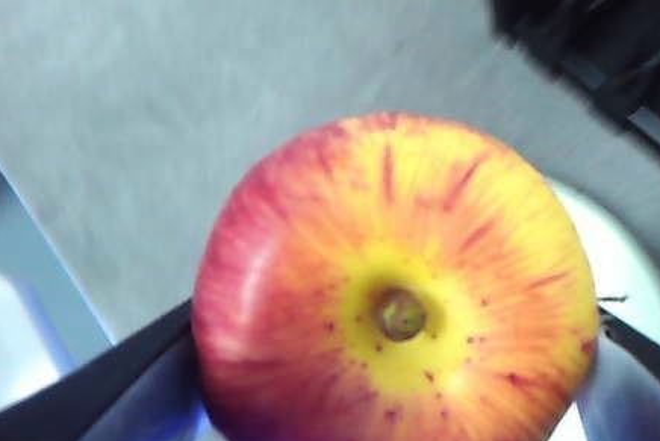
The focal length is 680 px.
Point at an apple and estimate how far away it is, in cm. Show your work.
Position in the image: (394, 314)
Opposite edges: (192, 322), (596, 301)
Span in the image = √((596 - 192)² + (322 - 301)²) = 405 px
Actual span ≈ 6.3 cm
Depth = focal length × actual span / span in the image = 680 × 6.3 / 405 = 10.6 cm
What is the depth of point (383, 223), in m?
0.100
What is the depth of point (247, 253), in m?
0.100
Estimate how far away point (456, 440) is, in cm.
9.8
